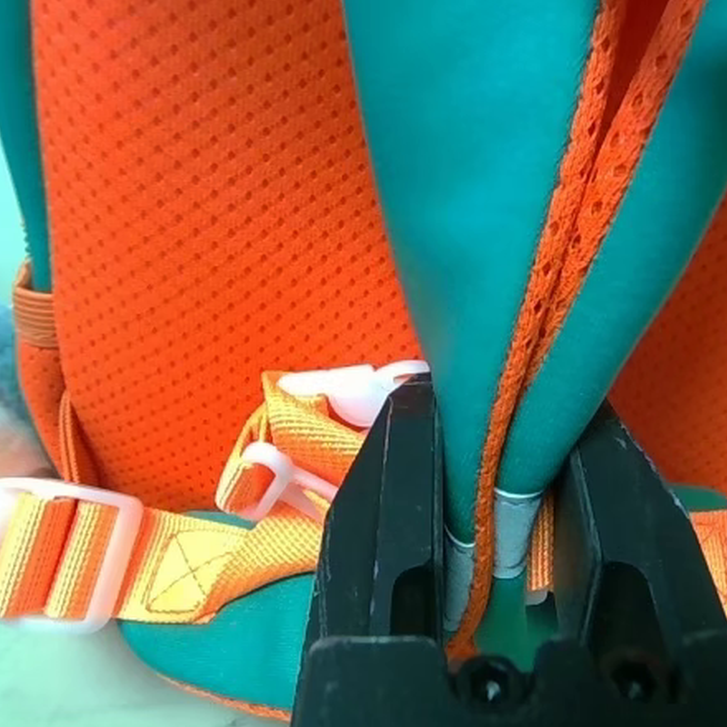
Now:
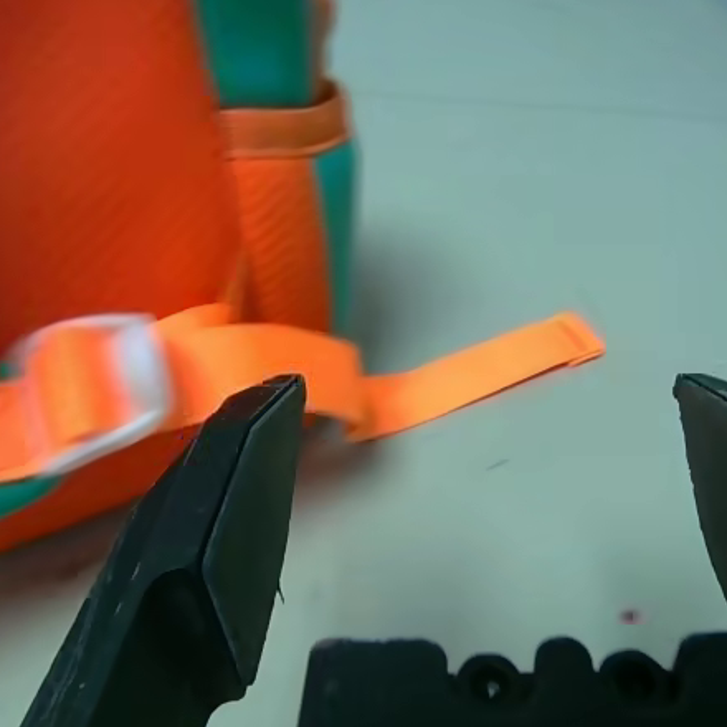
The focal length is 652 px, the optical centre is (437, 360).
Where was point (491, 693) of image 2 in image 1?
on the gripper
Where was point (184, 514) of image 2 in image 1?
on the gripper
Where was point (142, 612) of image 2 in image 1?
on the gripper
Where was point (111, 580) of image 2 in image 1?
on the gripper
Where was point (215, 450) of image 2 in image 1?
on the gripper
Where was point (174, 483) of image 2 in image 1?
on the gripper
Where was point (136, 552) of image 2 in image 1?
on the gripper
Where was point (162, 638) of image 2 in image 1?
on the gripper
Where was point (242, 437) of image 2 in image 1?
on the gripper
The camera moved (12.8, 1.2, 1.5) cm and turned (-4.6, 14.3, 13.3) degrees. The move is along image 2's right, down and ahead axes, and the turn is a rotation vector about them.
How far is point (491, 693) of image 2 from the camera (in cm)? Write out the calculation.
Match in image 1: it moves with the camera, so can't triangulate
Depth ≈ 6.2 cm
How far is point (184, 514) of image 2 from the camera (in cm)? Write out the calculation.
Match in image 1: it moves with the camera, so can't triangulate
Depth ≈ 8.7 cm
